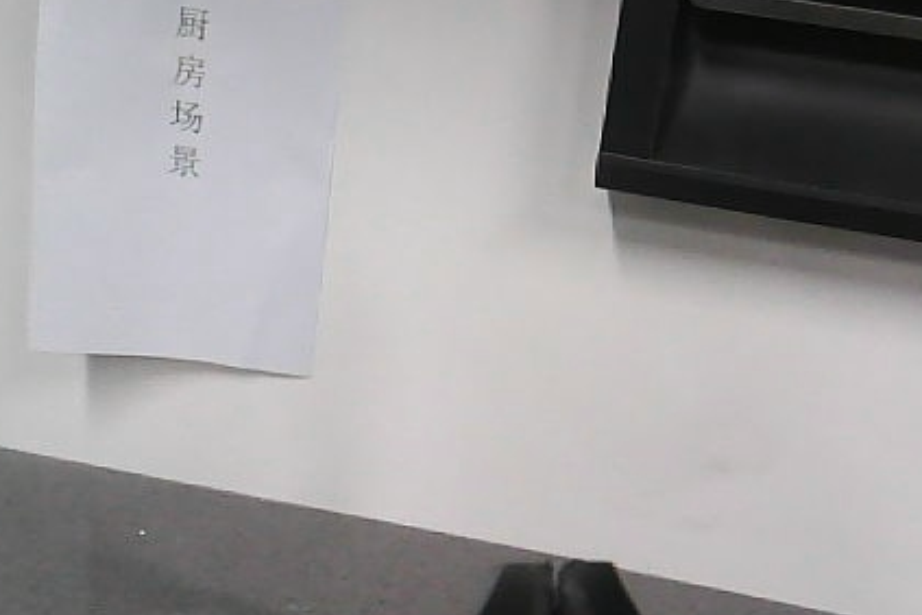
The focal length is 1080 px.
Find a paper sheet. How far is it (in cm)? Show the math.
Position in the image: (184, 83)
Opposite edges: (35, 144), (331, 169)
Span in pixels = sqrt((331 - 35)^2 + (169 - 144)^2) = 297 px
Physical span ≈ 20.2 cm
Depth = focal length * physical span / span in pixels = 1080 * 20.2 / 297 = 73.5 cm
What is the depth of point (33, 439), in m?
0.89
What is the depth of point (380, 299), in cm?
82.1
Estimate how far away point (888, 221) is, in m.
0.70
